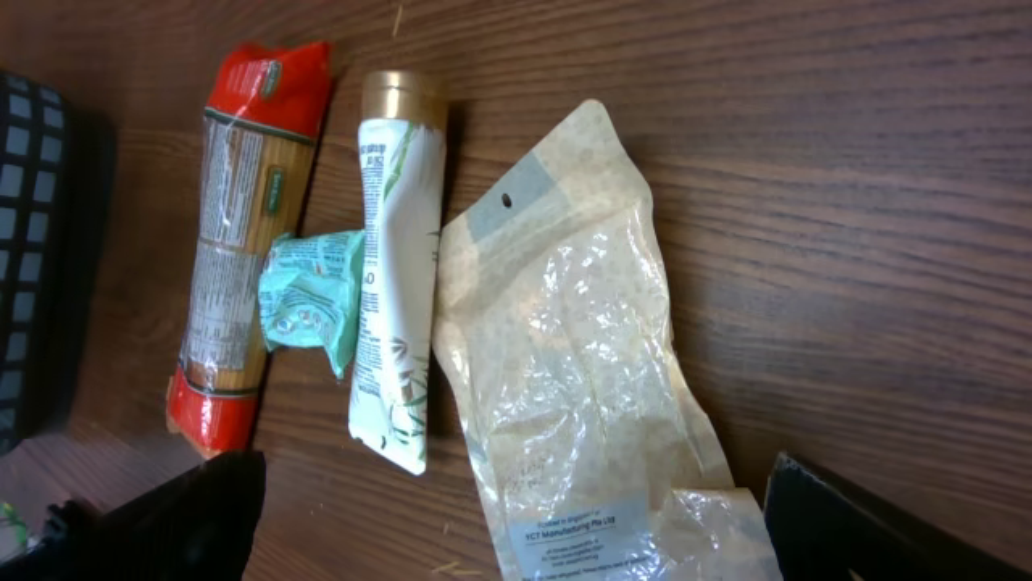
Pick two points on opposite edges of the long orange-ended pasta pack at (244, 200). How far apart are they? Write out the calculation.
True span ≈ 27.3 cm
Endpoints: (189, 439), (279, 50)
Apparent span = sqrt((279 - 189)^2 + (439 - 50)^2) = 399 px
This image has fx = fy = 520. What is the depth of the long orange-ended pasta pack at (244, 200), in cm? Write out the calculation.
Distance from the camera = focal length * true span / apparent span = 520 * 27.3 / 399 = 35.6 cm
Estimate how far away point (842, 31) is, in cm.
22.1
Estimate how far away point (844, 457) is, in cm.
21.1
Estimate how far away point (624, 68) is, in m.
0.266
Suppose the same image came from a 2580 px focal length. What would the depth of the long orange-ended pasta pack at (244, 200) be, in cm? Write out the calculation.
Distance from the camera = focal length * true span / apparent span = 2580 * 27.3 / 399 = 176.5 cm
